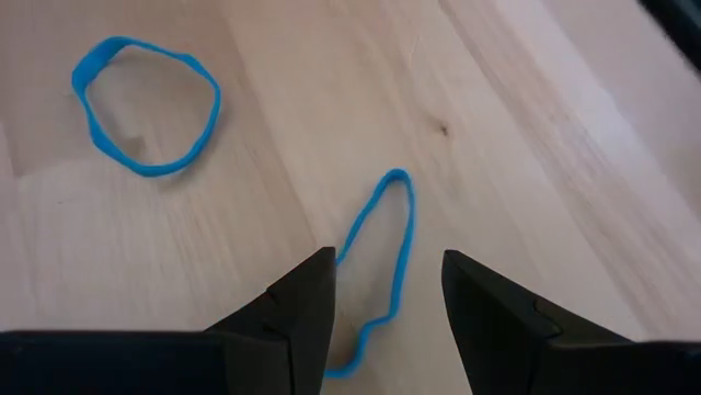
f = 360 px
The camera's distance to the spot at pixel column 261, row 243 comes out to 13.4 cm.
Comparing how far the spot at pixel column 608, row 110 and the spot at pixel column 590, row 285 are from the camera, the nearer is the spot at pixel column 590, row 285.
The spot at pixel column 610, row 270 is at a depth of 13.8 cm.
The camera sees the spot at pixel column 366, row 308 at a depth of 12.9 cm.
